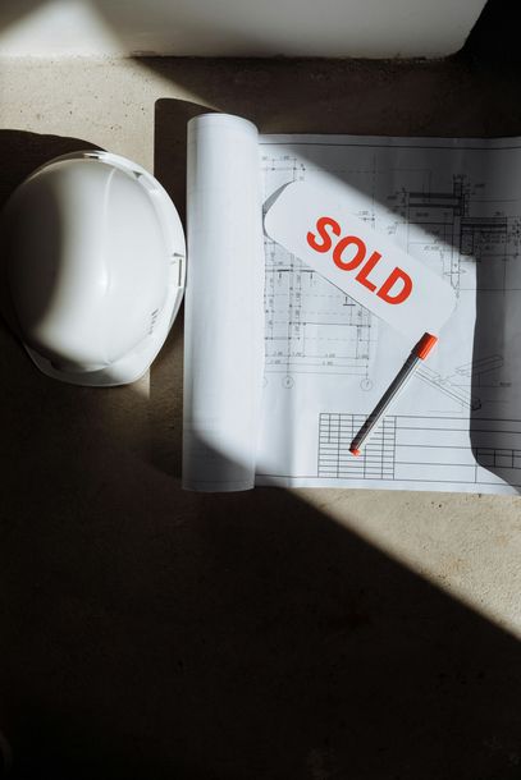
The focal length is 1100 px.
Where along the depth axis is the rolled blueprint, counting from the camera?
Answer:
Its depth is about 45.1 inches.
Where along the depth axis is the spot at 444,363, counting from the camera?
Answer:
Its depth is about 47.0 inches.
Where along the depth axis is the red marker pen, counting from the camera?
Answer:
Its depth is about 47.0 inches.
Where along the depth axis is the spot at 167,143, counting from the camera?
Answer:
Its depth is about 47.1 inches.
